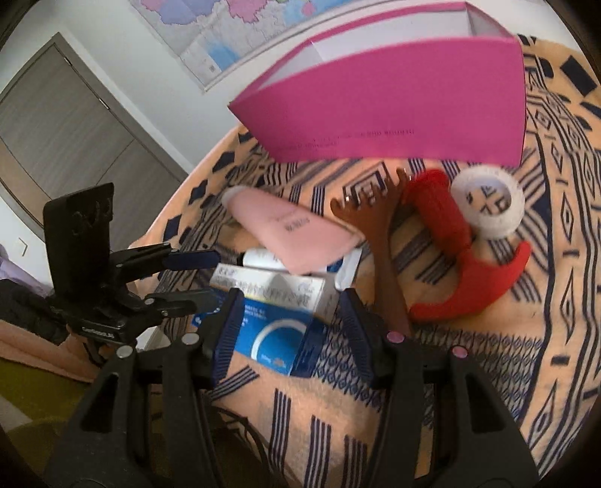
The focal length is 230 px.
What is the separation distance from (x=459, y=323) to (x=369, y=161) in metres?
0.167

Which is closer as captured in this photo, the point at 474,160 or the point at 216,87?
the point at 474,160

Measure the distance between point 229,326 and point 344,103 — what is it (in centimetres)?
17.9

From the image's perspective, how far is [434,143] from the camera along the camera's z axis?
151 mm

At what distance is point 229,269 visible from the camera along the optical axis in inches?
7.26

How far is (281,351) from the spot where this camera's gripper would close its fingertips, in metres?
0.031

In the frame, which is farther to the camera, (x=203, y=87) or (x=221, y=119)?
(x=221, y=119)

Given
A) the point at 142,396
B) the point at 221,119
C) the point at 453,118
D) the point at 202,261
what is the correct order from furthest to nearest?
the point at 221,119 → the point at 202,261 → the point at 453,118 → the point at 142,396

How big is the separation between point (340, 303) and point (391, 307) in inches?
1.16

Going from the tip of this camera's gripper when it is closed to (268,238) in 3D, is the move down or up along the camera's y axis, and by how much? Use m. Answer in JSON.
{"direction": "up", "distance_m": 0.034}

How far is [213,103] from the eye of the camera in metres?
0.690

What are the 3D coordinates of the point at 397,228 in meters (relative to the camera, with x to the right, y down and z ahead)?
(0.075, -0.005, 0.152)

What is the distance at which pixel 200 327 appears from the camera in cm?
8.3

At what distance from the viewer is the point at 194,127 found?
2.963 ft

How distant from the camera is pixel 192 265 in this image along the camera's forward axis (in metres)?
0.210

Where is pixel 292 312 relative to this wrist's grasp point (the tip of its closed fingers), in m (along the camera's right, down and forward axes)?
(-0.001, 0.008, 0.001)

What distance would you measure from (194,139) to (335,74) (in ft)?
3.567

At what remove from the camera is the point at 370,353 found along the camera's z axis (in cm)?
7.0

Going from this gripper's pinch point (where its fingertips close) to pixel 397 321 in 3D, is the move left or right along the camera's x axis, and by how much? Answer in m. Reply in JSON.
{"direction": "right", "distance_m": 0.054}

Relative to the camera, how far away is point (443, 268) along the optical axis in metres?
0.117

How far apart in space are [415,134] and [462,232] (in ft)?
0.310

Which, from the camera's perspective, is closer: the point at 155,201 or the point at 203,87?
the point at 203,87

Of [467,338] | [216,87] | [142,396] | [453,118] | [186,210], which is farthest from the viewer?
[216,87]

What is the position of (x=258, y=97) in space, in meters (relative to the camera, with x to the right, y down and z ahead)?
(-0.032, -0.138, 0.200)

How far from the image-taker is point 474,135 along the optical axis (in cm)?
11.9

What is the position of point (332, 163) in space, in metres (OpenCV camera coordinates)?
(0.044, -0.078, 0.238)

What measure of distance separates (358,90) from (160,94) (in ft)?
3.448
